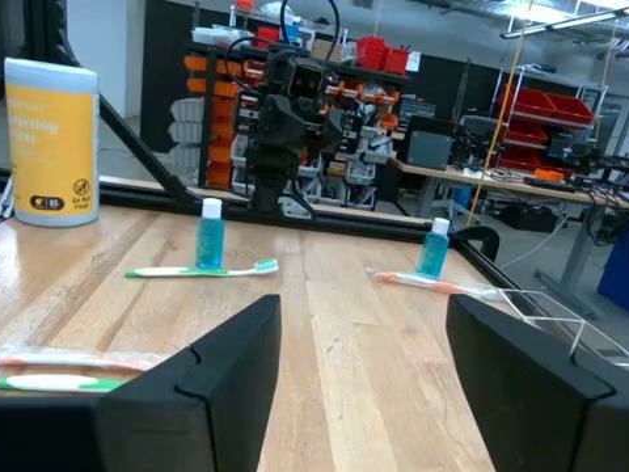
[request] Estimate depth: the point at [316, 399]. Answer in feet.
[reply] Looks like 1.2 feet.
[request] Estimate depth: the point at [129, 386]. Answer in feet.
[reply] Looks like 0.2 feet.
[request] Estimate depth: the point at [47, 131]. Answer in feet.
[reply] Looks like 1.8 feet.
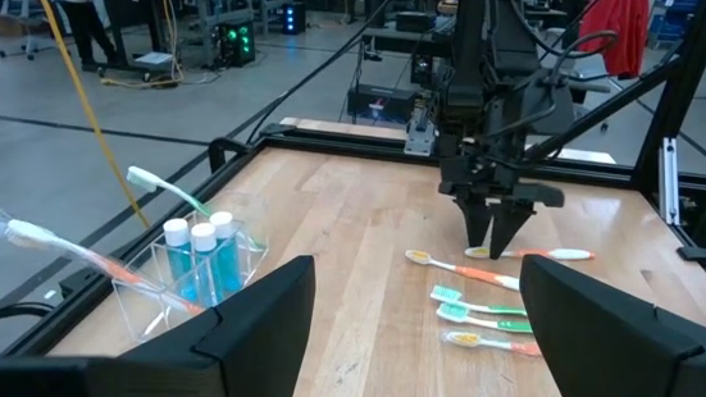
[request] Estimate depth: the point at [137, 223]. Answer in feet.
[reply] Looks like 6.8 feet.
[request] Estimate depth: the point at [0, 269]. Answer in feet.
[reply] Looks like 5.8 feet.
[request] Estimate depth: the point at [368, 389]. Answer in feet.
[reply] Looks like 1.2 feet.
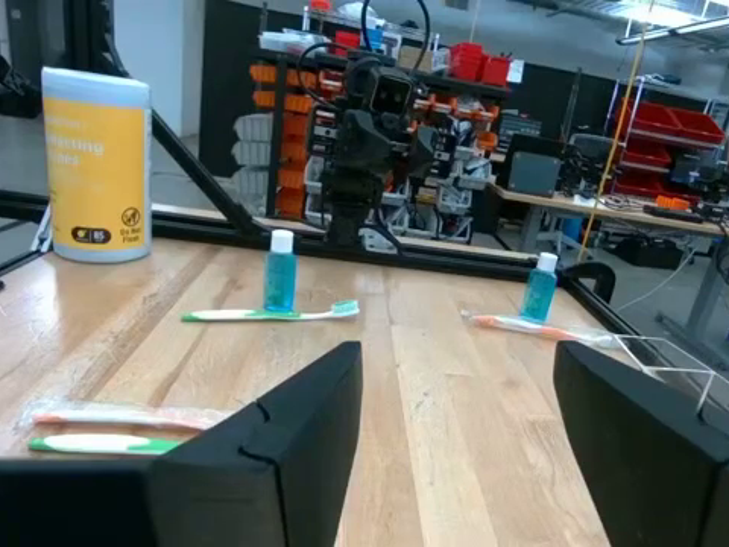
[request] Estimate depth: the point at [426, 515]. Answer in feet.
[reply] Looks like 1.0 feet.
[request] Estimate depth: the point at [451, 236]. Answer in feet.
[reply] Looks like 7.8 feet.
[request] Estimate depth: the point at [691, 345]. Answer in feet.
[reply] Looks like 9.0 feet.
